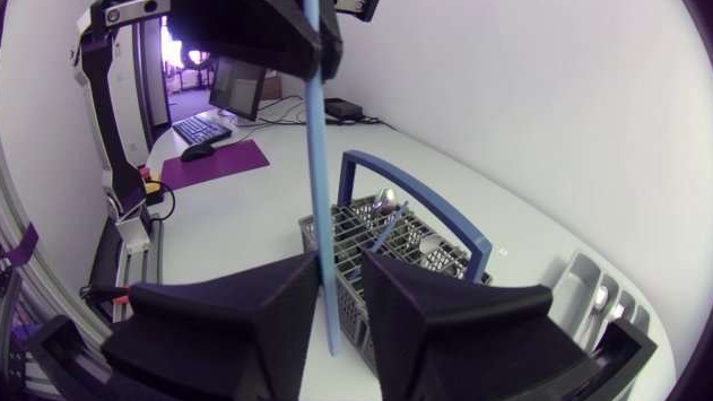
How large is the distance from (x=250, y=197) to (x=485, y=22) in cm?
81.8

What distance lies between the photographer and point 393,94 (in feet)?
3.266

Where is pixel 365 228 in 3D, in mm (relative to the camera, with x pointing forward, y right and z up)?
(326, 12, -36)

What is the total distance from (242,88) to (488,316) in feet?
3.712

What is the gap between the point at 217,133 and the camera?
87.7cm

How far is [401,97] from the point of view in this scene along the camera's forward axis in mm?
964

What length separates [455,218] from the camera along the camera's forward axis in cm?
20.1

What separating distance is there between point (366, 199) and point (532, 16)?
2.159 ft

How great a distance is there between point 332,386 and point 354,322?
95mm

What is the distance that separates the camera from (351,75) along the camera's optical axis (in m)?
1.191

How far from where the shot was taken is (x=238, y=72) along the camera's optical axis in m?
0.944

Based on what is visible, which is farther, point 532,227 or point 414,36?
point 414,36

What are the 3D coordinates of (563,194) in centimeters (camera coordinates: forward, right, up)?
(53.5, 56.6, 0.7)

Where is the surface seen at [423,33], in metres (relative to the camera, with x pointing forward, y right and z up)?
(0.752, 0.245, 0.589)

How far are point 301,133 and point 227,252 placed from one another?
63.5 centimetres

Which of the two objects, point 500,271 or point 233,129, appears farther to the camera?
point 233,129

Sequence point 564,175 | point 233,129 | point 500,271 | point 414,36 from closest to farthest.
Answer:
point 500,271
point 564,175
point 414,36
point 233,129

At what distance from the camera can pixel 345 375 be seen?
0.883ft

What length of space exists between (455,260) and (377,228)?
108 millimetres

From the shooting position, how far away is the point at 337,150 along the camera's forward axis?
83.4 cm

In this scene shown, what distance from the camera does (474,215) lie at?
1.874ft

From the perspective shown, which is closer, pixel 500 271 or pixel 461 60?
pixel 500 271

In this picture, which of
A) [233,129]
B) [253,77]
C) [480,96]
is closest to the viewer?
[480,96]
